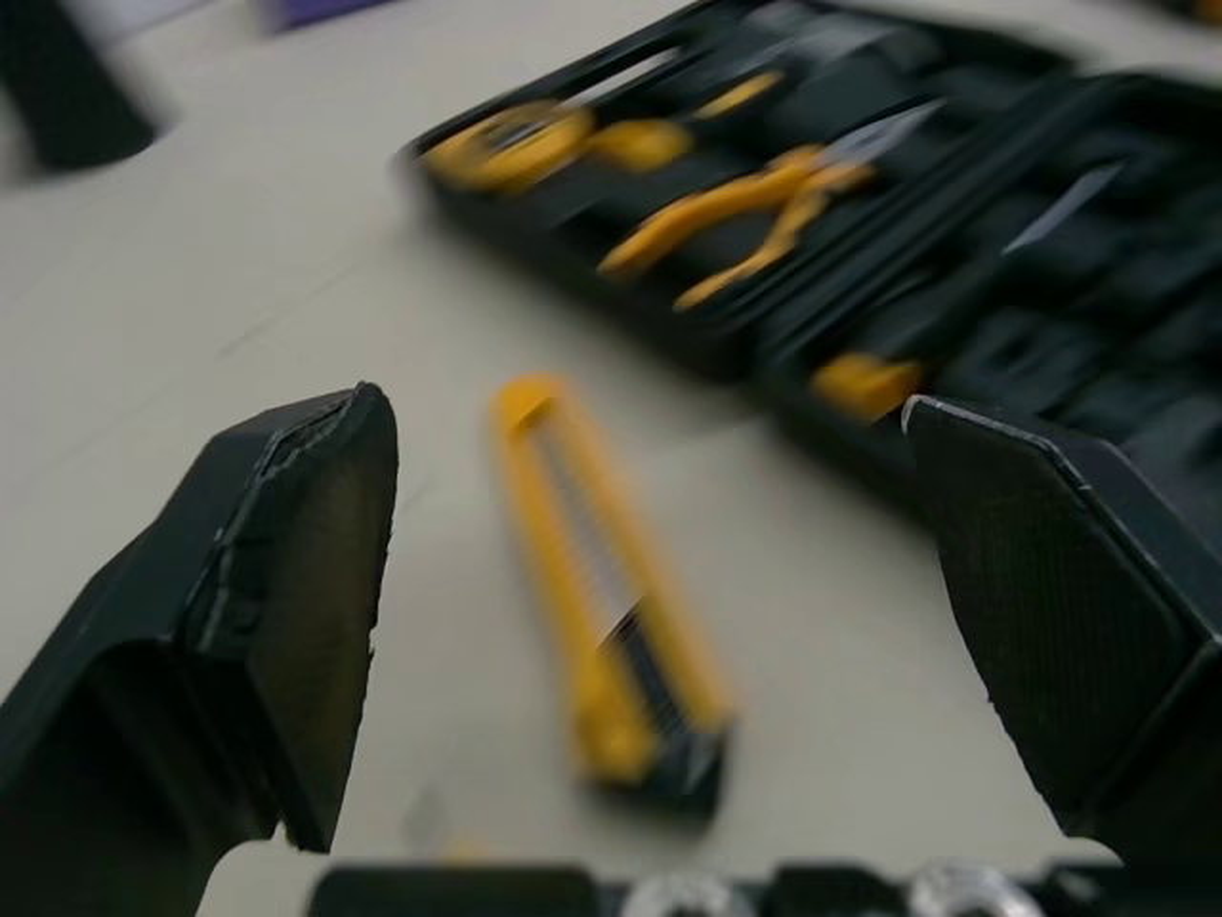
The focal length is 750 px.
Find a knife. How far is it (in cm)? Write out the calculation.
Location: (613, 593)
Edge pixels: (546, 616), (675, 582)
Apparent size = √((675 - 546)² + (616 - 582)²) = 133 px
True size ≈ 3.6 cm
Distance from the camera = focal length × true size / apparent size = 750 × 3.6 / 133 = 20.3 cm
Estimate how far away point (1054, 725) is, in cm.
7.0
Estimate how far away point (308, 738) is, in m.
0.066
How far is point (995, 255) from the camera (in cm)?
23.4
